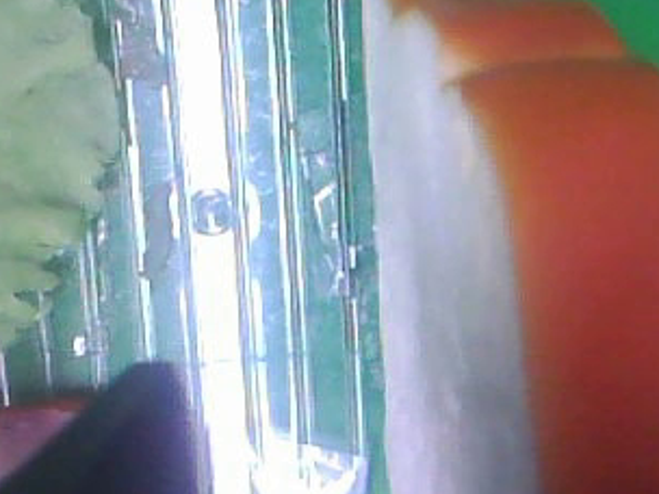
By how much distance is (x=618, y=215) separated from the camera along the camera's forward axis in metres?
0.08

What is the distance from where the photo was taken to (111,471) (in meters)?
0.10

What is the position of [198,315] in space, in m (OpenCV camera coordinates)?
(-0.027, 0.014, 0.234)

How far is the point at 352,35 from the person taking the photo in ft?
0.69

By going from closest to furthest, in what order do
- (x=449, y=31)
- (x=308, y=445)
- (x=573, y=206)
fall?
(x=573, y=206) < (x=449, y=31) < (x=308, y=445)

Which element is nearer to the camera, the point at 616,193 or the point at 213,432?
the point at 616,193

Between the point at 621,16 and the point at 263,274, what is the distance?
9.0 centimetres

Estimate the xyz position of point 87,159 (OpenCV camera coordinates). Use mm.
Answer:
(-48, -18, 223)

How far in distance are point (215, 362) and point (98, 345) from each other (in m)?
0.03

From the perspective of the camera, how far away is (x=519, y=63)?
0.10m

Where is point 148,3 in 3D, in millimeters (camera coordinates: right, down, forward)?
(-36, -48, 215)

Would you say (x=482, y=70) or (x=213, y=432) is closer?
(x=482, y=70)

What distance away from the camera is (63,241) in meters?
0.23

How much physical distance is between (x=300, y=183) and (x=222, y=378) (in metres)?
0.05

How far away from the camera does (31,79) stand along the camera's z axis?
8.45 inches

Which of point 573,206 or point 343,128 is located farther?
point 343,128

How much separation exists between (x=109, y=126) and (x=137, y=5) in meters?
0.03

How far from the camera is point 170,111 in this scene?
0.722 feet

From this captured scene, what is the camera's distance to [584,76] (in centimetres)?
9.3

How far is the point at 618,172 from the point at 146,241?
6.20 inches

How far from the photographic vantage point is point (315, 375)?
0.767ft

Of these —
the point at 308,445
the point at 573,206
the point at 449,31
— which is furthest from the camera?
the point at 308,445

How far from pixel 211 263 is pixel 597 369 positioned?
0.15m
